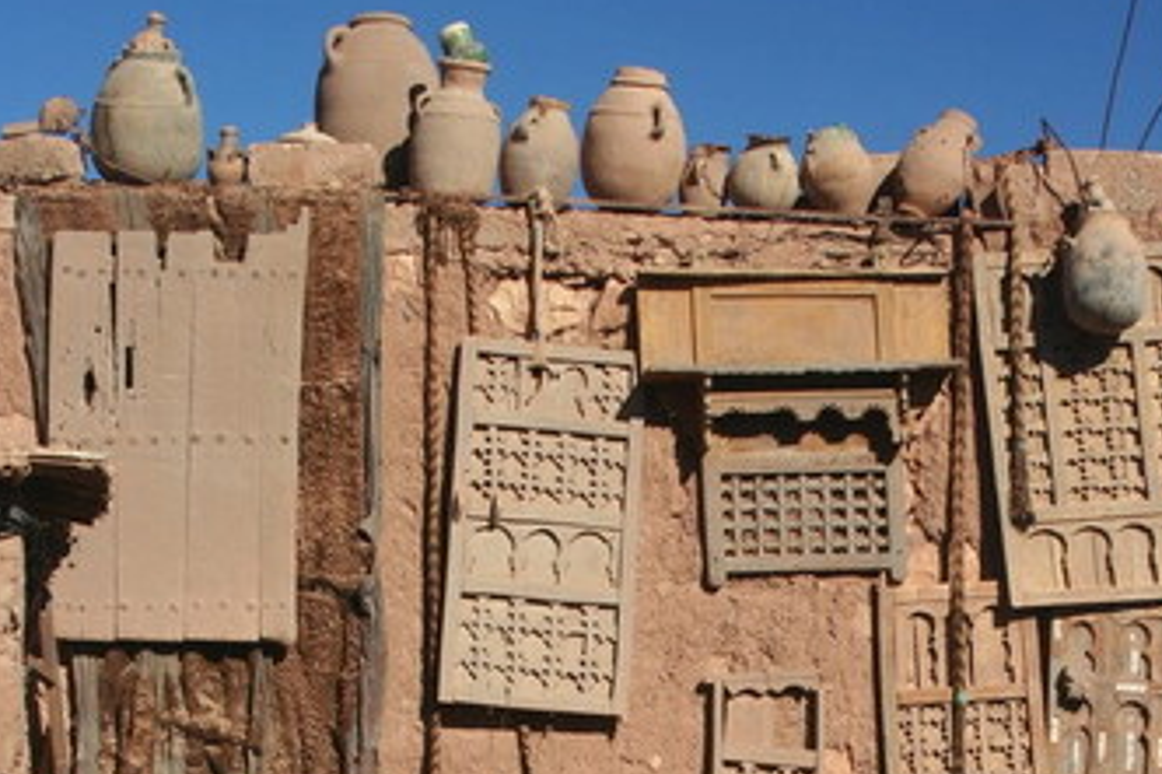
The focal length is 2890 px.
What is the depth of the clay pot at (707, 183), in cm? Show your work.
Endpoints: (709, 143), (701, 213)
Actual span ≈ 28.7 cm
Apparent span = √((709 − 701)² + (213 − 143)²) = 70 px
Depth = focal length × actual span ÷ apparent span = 2890 × 28.7 ÷ 70 = 1184.9 cm
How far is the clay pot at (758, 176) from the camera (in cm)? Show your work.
Endpoints: (761, 139), (761, 215)
Actual span ≈ 30.3 cm
Apparent span = 215 − 139 = 76 px
Depth = focal length × actual span ÷ apparent span = 2890 × 30.3 ÷ 76 = 1152.2 cm
